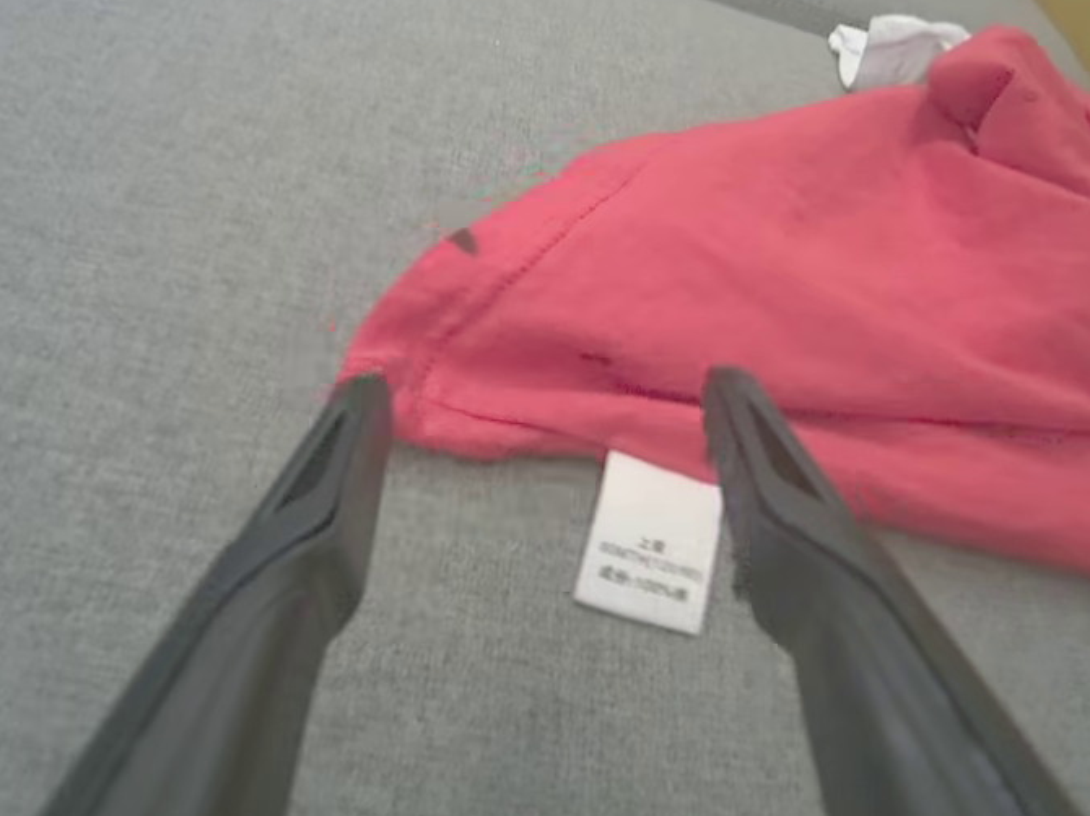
Input: How wide must the gripper open to fit around the white label? Tell me briefly.
Output: About 1.0 inches across.
Input: Need to know the nearer one: the white label or the garment at (1089,371). Tell me briefly.
Output: Going with the white label.
